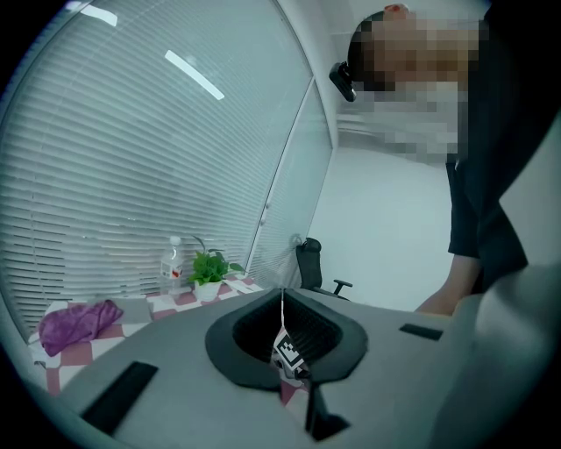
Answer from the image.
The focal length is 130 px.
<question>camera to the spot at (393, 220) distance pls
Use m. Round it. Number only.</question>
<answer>1.4</answer>
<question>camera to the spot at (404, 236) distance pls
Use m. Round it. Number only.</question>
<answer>1.4</answer>
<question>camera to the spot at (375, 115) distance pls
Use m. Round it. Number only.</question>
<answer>1.4</answer>
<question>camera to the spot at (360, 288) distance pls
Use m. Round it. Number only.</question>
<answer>1.5</answer>
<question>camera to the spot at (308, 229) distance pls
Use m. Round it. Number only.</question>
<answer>1.8</answer>
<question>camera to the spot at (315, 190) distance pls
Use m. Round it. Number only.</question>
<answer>1.6</answer>
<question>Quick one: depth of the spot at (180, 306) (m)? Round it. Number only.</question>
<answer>0.3</answer>
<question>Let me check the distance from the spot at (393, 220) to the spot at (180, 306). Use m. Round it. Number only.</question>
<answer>2.1</answer>
